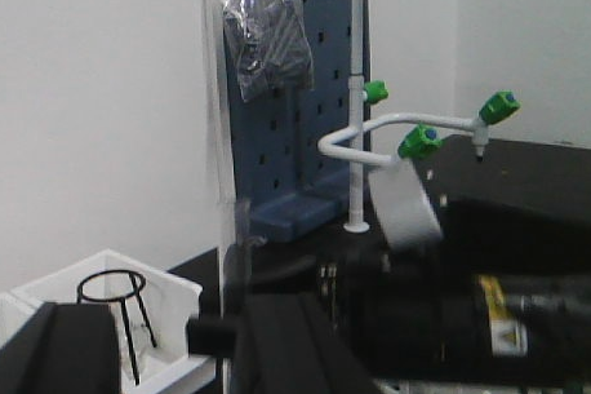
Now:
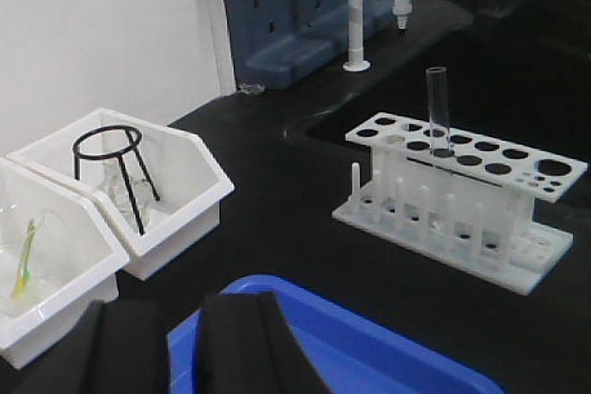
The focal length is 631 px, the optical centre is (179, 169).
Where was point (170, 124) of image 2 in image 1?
[174, 269]
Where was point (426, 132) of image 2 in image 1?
hidden
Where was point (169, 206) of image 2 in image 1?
[167, 354]
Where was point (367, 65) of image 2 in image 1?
[366, 227]
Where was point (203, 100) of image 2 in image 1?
[207, 246]
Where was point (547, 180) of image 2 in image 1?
hidden
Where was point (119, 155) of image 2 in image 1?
[122, 300]
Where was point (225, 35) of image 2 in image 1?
[231, 188]
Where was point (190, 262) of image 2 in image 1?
out of view
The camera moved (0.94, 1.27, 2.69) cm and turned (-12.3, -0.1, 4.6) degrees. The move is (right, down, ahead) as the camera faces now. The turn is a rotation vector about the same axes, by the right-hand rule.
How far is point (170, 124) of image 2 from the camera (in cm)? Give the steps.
In image 1: (174, 269)
Lens distortion: small
With the camera's turn undone = (174, 269) rotated by (12.3, 0.1, -4.6) degrees = (178, 133)
Disparity in y = 133 - 124 = 9 px, too small to triangulate
Depth by eye ~ 103.9 cm
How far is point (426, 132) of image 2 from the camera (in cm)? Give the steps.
In image 1: hidden, so can't triangulate
Depth by eye ~ 69.0 cm
